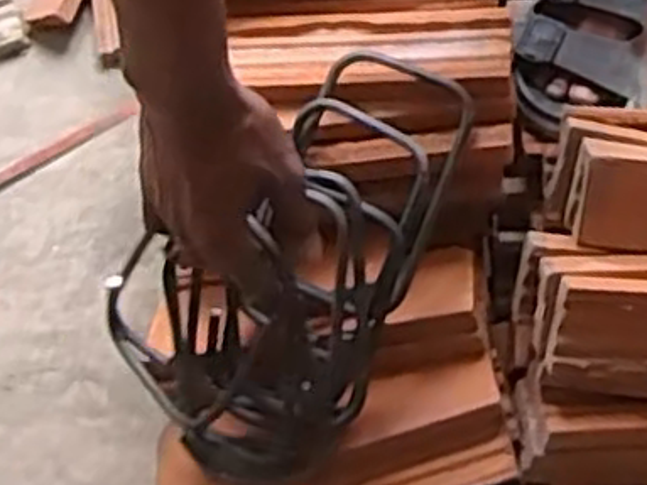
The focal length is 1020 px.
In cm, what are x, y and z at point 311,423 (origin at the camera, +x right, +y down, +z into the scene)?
(-0.5, 11.2, 65.9)

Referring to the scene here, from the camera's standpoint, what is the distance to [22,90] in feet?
3.67

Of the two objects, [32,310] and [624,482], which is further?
[32,310]

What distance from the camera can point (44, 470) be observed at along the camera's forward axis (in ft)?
3.24

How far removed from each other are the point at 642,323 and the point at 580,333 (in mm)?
41

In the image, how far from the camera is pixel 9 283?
105.5 centimetres

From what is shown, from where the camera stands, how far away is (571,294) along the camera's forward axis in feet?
2.10

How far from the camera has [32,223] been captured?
3.488ft

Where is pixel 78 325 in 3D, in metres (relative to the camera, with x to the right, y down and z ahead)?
(-0.224, 0.075, 1.020)

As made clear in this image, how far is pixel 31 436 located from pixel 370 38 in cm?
51.4

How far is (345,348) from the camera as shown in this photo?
2.163 ft

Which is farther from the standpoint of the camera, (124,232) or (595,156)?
(124,232)

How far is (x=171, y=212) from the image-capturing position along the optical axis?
576mm

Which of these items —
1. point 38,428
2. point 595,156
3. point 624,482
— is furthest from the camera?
point 38,428

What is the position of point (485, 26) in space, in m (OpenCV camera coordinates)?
(0.111, -0.148, 0.686)

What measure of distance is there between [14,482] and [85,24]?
459 millimetres

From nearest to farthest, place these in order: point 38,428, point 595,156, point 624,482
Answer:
point 595,156 → point 624,482 → point 38,428

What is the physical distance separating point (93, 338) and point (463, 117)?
49.6cm

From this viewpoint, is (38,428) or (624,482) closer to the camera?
(624,482)

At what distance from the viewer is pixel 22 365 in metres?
1.00

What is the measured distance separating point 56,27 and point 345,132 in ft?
1.80

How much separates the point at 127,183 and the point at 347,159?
43.7 cm

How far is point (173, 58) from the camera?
481 millimetres
